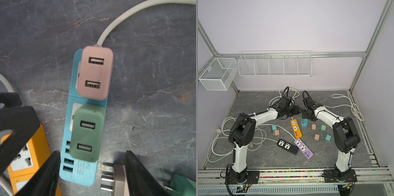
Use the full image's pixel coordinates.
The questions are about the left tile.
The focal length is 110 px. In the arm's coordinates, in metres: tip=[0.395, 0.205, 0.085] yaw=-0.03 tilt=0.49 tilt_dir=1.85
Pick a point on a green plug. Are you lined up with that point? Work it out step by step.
Green plug: at (86, 133)
Spot straight below the gripper: (90, 157)
Gap right in the image ≈ -0.003 m
Gap up in the image ≈ 0.021 m
Image right, in the arm's axes = (cos(yaw), sin(yaw)) = (cos(-0.03), sin(-0.03)) = (1.000, -0.030)
Image up, in the arm's axes = (-sin(yaw), cos(yaw)) = (0.030, 1.000)
Move = gap right × image right + gap up × image up = -0.003 × (1.000, -0.030) + 0.021 × (0.030, 1.000) = (-0.002, 0.021) m
New position = tip + move = (0.395, 0.205) + (-0.002, 0.021) = (0.393, 0.226) m
Distance to move = √((-0.002)² + 0.021²) = 0.021 m
Lined up (within 0.02 m)? 0.021 ≥ 0.02, so no
